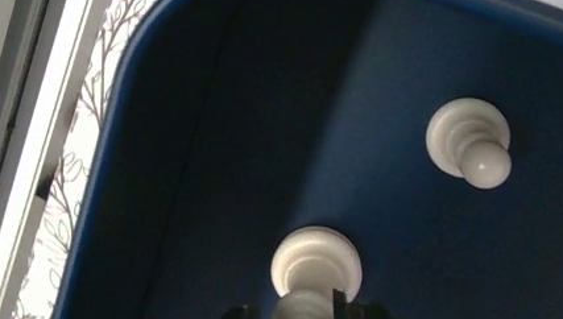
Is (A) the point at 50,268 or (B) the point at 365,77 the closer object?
(B) the point at 365,77

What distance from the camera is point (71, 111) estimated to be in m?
0.13

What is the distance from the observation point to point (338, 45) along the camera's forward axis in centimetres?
11.2

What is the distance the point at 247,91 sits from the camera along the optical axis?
11.7cm

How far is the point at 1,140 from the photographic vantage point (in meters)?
0.14

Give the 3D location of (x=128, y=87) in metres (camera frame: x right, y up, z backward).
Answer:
(-0.016, 0.008, -0.061)

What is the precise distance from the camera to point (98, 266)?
0.247ft

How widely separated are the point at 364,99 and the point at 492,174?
30mm

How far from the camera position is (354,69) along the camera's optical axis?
0.371 ft

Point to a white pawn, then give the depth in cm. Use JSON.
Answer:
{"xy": [314, 269], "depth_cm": 11.8}

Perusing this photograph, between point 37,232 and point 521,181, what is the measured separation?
0.11 m

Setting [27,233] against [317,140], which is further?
[27,233]

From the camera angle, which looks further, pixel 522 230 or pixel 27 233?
pixel 27 233

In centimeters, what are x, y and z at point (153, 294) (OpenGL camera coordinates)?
(-3.0, -3.1, -13.3)

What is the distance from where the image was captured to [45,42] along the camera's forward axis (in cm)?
12.7

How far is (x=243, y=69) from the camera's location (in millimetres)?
116

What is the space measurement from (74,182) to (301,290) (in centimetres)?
5.8

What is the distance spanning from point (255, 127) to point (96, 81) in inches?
1.43
